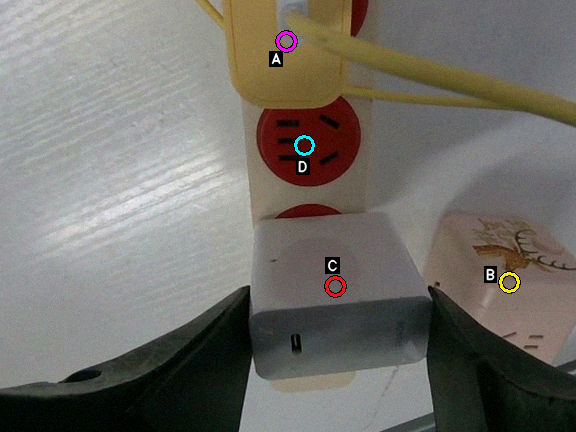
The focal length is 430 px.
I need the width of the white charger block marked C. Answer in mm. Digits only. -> 53
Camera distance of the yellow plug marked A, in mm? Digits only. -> 93
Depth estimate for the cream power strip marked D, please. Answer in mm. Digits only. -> 154
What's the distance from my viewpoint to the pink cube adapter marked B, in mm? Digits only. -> 171
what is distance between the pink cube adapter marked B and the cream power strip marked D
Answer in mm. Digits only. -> 96
